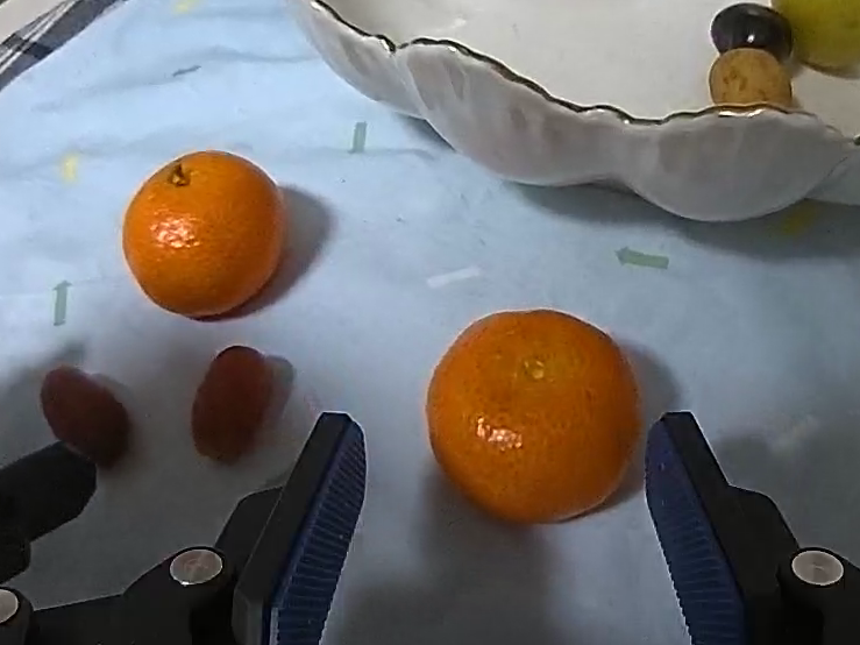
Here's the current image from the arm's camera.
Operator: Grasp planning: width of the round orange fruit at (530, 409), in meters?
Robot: About 0.042 meters, judging by the image.
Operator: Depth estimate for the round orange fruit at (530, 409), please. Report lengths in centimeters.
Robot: Looks like 13.0 centimeters.
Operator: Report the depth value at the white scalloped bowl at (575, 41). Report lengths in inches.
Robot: 10.4 inches, roughly.
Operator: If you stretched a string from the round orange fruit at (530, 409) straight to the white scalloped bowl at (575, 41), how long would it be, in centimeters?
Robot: I'd say 17.2 centimeters.
